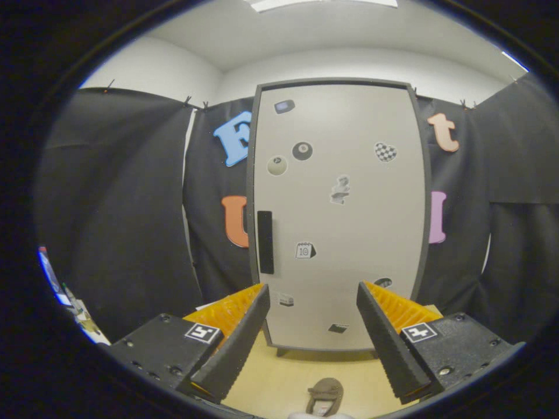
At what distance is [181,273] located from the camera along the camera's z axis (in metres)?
0.97

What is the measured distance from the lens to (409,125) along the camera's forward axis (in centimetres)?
30.8

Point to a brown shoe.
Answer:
[325,396]

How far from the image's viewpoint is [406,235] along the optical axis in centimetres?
32.7

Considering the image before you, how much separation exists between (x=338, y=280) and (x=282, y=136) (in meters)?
0.40

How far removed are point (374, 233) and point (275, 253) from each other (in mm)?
229

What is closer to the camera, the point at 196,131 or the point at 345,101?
the point at 345,101

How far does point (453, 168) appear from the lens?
63.7 cm

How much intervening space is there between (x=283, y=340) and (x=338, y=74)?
5.233 ft

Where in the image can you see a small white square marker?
(418, 332)

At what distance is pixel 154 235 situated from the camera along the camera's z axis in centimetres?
87.1

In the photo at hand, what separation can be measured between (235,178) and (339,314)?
0.88m

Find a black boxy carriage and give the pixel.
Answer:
[457,340]

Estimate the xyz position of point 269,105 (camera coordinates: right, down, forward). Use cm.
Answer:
(-3.9, -31.5, 42.2)

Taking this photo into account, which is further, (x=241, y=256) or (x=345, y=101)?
(x=241, y=256)

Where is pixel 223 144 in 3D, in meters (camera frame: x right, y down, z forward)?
(-0.345, -0.444, 1.027)

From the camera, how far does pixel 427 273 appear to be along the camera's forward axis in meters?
0.71

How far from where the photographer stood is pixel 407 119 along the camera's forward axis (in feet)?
1.01

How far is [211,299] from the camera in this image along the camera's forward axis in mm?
1071

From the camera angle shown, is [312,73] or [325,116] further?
[312,73]
